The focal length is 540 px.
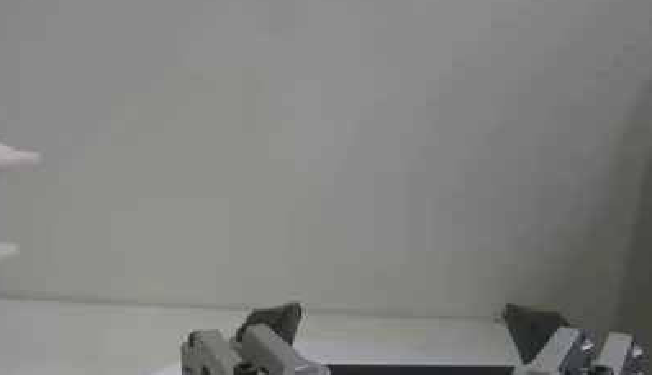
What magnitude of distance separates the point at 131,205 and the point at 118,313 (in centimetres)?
12.5

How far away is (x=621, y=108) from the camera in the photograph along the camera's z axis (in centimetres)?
70.0

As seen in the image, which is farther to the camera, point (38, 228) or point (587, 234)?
point (587, 234)

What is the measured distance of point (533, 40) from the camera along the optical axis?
67.6 centimetres

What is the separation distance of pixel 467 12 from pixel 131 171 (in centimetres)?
45.4

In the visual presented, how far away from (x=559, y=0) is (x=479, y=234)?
1.067 feet

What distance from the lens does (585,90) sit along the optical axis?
692mm

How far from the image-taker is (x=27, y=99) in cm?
64.0

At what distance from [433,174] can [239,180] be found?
9.59 inches

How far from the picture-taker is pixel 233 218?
67.1cm

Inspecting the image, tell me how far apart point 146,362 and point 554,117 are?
566 mm

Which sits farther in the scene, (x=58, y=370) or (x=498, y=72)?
(x=498, y=72)

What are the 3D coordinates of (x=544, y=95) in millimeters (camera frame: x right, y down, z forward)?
(291, -122, 687)

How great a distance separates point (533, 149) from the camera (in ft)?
2.28

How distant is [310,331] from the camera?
628mm

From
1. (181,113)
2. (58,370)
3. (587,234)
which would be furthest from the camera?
(587,234)

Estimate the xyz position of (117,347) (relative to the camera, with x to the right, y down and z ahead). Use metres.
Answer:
(-0.202, 0.157, 0.545)

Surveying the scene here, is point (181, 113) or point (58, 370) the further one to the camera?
point (181, 113)

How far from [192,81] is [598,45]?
0.53 meters

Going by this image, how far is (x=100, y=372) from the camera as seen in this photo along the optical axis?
0.49 metres

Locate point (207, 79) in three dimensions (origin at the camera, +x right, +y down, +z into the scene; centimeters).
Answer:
(-13.7, -12.7, 64.8)

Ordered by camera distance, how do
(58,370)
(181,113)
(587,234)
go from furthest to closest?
(587,234) → (181,113) → (58,370)

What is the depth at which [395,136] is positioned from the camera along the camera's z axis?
676 mm
